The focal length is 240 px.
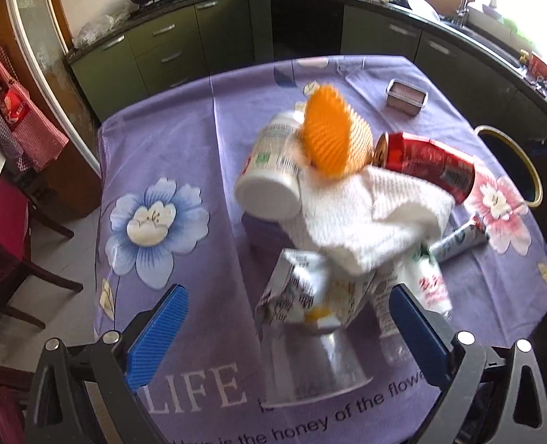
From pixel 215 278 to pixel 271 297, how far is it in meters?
0.106

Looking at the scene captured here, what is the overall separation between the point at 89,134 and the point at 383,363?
61.71 inches

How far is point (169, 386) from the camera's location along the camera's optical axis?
0.170 metres

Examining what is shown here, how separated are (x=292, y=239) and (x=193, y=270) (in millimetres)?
111

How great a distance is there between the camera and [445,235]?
21.9cm

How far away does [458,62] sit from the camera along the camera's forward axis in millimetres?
517

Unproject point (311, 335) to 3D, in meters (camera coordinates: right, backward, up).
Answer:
(0.022, -0.133, -0.068)

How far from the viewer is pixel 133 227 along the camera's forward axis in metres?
0.252

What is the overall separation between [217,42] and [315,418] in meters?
1.916

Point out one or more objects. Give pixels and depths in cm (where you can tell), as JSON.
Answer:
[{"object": "orange foam net", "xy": [335, 134]}, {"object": "red soda can", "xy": [427, 164], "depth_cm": 19.3}, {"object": "small metal tin", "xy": [406, 97], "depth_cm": 33.0}, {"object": "white bottle", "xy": [270, 174], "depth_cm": 14.4}, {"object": "clear plastic cup", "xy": [317, 367]}, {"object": "crumpled wrapper", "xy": [310, 296], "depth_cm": 12.3}]

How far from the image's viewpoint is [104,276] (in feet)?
0.745

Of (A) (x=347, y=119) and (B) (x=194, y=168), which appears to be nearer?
(A) (x=347, y=119)

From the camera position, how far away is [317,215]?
157mm

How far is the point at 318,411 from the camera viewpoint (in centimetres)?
15.5

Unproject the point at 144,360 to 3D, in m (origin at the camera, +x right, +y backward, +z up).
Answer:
(-0.046, -0.067, -0.049)

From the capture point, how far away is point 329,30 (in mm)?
911

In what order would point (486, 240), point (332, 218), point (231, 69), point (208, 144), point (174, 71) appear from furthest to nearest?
point (231, 69) > point (174, 71) > point (208, 144) > point (486, 240) > point (332, 218)

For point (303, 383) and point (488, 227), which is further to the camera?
point (488, 227)
